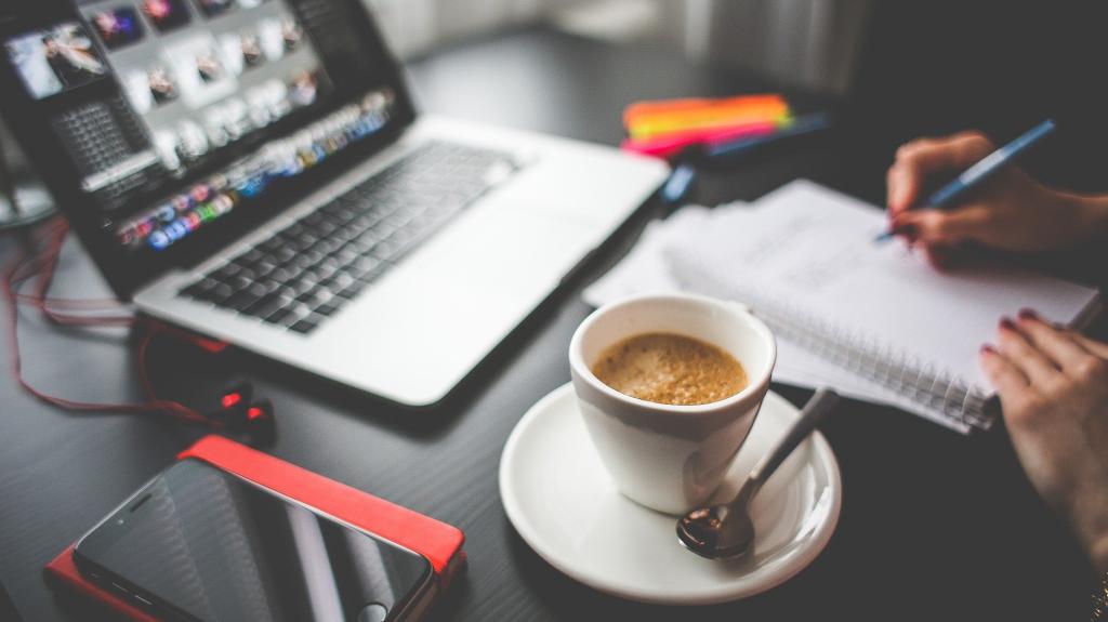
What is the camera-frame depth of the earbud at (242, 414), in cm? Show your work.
Opposite edges: (248, 382), (248, 443)
Real size across the view ≈ 4.6 cm
Apparent size = 443 − 382 = 61 px
Focal length ≈ 710 px
Distance = focal length × real size / apparent size = 710 × 4.6 / 61 = 53.5 cm
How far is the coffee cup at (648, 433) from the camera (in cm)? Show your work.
Opposite edges: (673, 293), (673, 515)
Real size across the view ≈ 13.1 cm
Apparent size = 515 − 293 = 222 px
Distance = focal length × real size / apparent size = 710 × 13.1 / 222 = 41.9 cm
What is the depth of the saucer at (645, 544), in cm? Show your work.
Opposite edges: (497, 487), (841, 502)
Real size across the view ≈ 21.1 cm
Apparent size = √((841 − 497)² + (502 − 487)²) = 344 px
Distance = focal length × real size / apparent size = 710 × 21.1 / 344 = 43.5 cm
